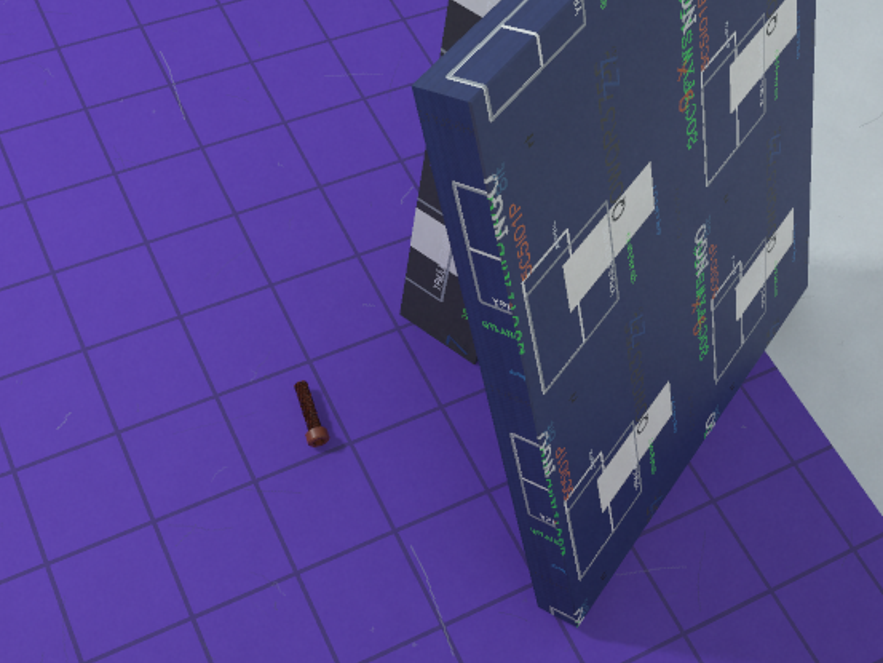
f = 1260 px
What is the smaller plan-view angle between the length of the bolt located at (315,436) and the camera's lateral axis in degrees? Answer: 71
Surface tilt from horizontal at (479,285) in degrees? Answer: 90
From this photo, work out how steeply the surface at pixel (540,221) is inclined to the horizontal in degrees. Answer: 69
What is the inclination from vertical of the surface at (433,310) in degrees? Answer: 0
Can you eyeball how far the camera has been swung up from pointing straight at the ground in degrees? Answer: 32
